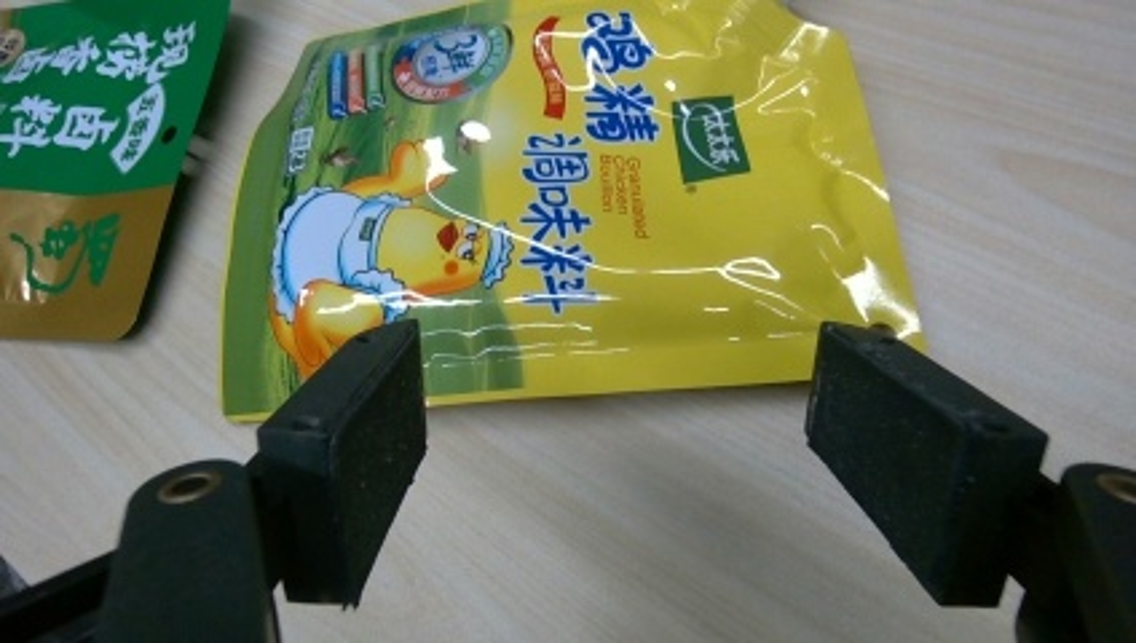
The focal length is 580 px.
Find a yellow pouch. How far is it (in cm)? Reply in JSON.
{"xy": [590, 202], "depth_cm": 16.5}
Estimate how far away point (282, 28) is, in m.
0.244
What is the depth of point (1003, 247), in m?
0.155
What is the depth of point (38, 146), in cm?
23.1
